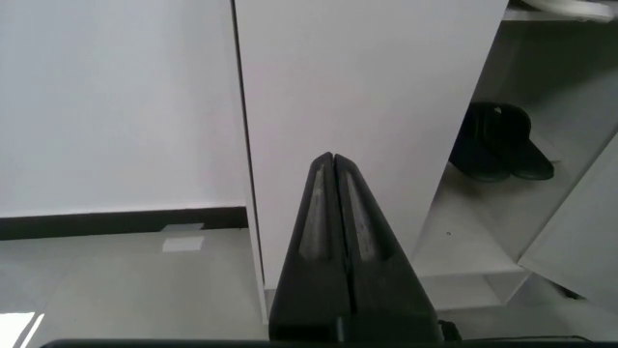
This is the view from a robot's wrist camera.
Find the depth of pixel 426,15.
Maybe 29.0 centimetres.

Which is closer: pixel 66,39, pixel 522,72?
Going with pixel 66,39.

What depth does the camera see pixel 102,231 at?
Roughly 87.9 centimetres.

